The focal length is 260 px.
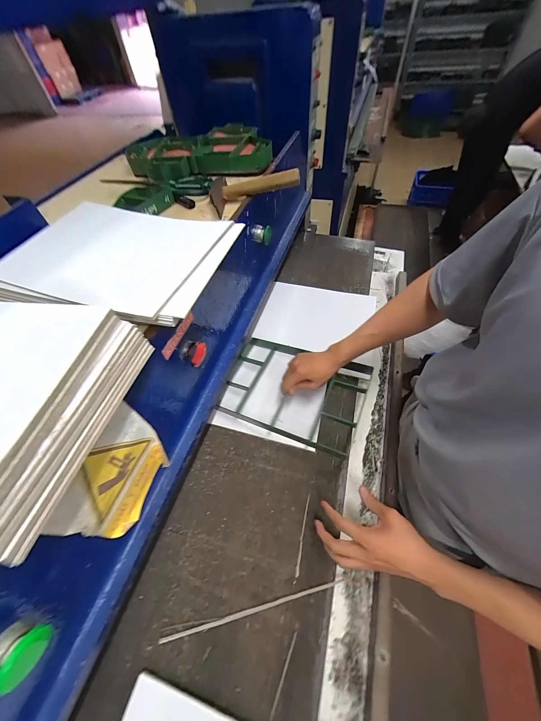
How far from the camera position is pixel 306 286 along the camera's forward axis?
32.02 inches

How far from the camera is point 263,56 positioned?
2.284 feet

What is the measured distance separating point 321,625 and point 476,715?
1.122 m

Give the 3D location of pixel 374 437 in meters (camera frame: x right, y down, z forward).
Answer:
(0.231, 0.171, 0.580)

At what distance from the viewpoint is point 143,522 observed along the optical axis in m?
0.371

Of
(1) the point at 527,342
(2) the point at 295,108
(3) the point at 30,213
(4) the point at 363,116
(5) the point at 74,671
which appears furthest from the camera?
(4) the point at 363,116

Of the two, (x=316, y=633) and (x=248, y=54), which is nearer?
(x=316, y=633)

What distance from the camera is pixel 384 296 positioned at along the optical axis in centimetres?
82.6

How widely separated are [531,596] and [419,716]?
1.089 metres

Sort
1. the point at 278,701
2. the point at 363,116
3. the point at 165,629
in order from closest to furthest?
the point at 278,701 → the point at 165,629 → the point at 363,116

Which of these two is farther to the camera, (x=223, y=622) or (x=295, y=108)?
(x=295, y=108)

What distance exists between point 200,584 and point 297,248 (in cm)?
96.7

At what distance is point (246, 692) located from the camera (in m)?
0.363

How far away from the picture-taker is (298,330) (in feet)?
2.708

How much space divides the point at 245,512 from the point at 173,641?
0.192 m

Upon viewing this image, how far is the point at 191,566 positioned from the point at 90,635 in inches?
6.18

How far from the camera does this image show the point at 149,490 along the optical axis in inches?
15.18

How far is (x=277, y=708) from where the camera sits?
1.140 feet

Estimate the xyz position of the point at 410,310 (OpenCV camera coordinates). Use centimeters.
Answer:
(23.8, -8.4, 44.6)

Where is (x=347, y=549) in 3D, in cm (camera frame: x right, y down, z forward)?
(11.5, 28.3, 39.2)

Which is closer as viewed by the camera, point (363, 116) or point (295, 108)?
point (295, 108)

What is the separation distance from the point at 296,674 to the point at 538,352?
1.657 ft

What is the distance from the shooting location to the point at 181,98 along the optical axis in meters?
0.847
